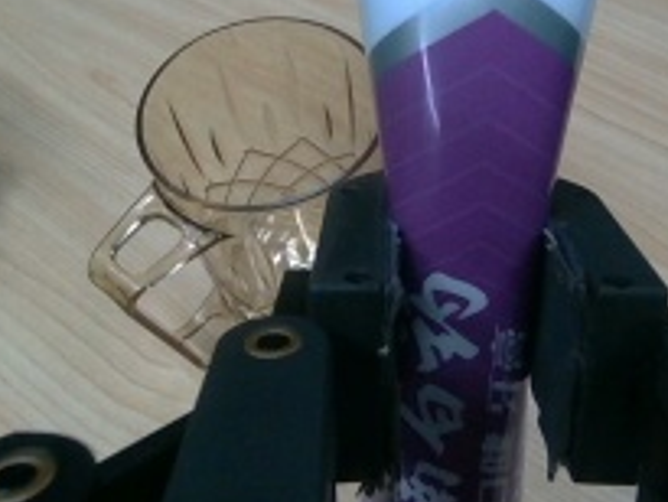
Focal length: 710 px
The tube at 477,105 lies at roughly 3.0 in from the camera.
The spot at 197,27 lies at roughly 15.2 in from the camera.
The mug at 242,161 lies at roughly 11.2 in from the camera.
The spot at 461,334 lies at roughly 3.5 in from the camera.
